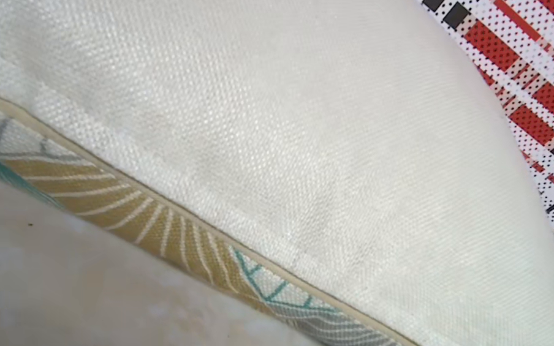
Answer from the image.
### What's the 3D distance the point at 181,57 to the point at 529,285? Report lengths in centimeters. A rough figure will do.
19 centimeters

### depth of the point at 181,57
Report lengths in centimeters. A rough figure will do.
16 centimeters

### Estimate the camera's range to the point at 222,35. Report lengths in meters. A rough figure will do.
0.17 meters

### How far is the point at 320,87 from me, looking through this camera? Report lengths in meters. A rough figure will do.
0.18 meters

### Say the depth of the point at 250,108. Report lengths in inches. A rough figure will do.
7 inches

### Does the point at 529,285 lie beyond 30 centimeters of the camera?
nope

